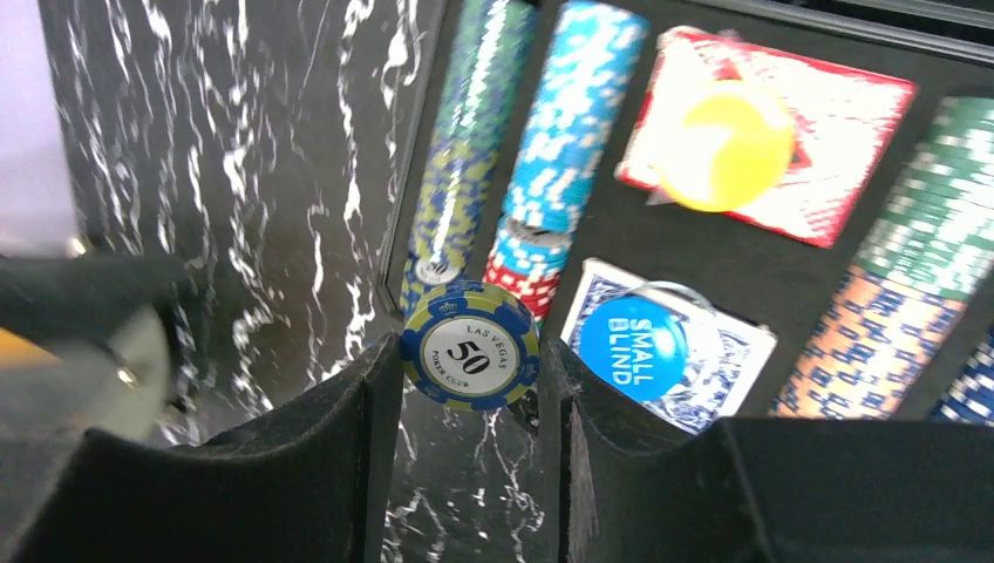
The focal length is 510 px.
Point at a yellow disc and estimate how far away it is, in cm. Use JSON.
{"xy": [726, 157], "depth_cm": 19.6}
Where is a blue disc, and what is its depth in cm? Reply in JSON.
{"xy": [633, 340], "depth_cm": 23.2}
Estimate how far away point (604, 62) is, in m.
0.218
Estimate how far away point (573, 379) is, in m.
0.105
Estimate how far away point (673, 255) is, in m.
0.236
